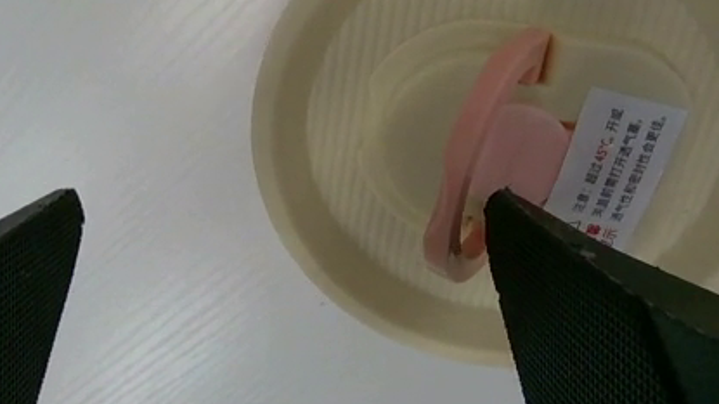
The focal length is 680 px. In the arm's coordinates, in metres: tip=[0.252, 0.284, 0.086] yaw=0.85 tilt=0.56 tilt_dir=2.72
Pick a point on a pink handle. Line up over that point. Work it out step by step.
Pink handle: at (525, 127)
Spot straight below the gripper: (291, 170)
Offset right in the image ≈ 0.051 m
Offset up in the image ≈ 0.017 m
Image right, in the arm's axes = (cos(yaw), sin(yaw)) = (cos(0.85), sin(0.85)) = (0.660, 0.751)
Image up, in the arm's axes = (-sin(yaw), cos(yaw)) = (-0.751, 0.660)
Move = offset right × image right + offset up × image up = 0.051 × (0.660, 0.751) + 0.017 × (-0.751, 0.660) = (0.021, 0.050) m
New position = tip + move = (0.252, 0.284) + (0.021, 0.050) = (0.273, 0.334) m
Distance to move = √(0.021² + 0.050²) = 0.054 m
Already lined up (within 0.02 m)? 0.054 ≥ 0.02, so no
